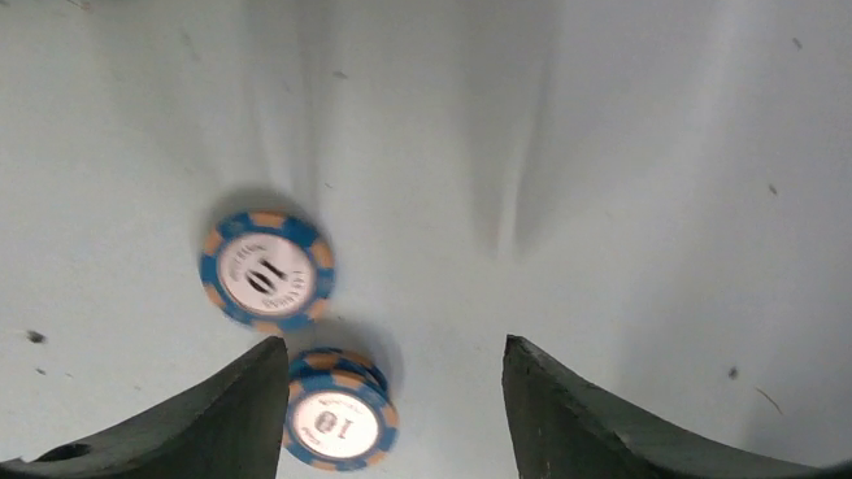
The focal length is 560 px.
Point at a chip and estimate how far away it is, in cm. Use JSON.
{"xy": [268, 261], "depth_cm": 16.7}
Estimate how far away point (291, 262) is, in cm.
16.6
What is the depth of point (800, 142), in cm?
14.3
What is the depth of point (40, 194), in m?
0.16
